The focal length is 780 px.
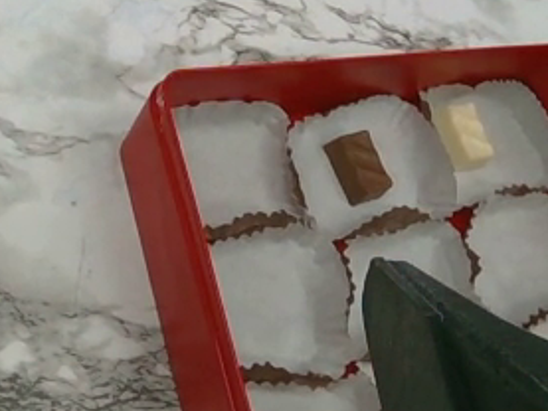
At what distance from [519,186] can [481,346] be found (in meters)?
0.346

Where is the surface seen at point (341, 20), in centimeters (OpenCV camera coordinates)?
(3.8, -10.7, 45.2)

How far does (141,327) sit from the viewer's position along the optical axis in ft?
1.115

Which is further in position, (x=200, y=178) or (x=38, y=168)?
(x=200, y=178)

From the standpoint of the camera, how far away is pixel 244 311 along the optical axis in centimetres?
35.7

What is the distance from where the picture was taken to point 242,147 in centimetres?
37.7

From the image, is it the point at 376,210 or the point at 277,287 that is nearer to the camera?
the point at 277,287

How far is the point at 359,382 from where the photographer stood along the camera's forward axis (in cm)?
36.0

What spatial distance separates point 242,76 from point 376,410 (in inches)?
6.35

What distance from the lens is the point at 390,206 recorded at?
404mm

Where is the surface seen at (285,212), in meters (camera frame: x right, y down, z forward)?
(0.005, 0.003, 0.358)

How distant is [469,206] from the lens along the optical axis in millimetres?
419

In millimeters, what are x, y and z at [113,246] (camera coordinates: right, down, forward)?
(-73, 18, 347)

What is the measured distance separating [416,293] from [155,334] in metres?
0.233

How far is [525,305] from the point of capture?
403mm

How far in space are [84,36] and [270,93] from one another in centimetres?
9.8

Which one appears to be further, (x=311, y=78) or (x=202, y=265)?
(x=311, y=78)

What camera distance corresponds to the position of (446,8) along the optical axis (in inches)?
19.37

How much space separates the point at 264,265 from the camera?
14.53 inches

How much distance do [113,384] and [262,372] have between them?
63mm

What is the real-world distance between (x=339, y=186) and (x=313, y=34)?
95 millimetres

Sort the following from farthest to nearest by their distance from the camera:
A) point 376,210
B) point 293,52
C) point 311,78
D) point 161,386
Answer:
point 293,52 > point 376,210 > point 311,78 > point 161,386

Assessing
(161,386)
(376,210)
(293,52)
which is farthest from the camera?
(293,52)
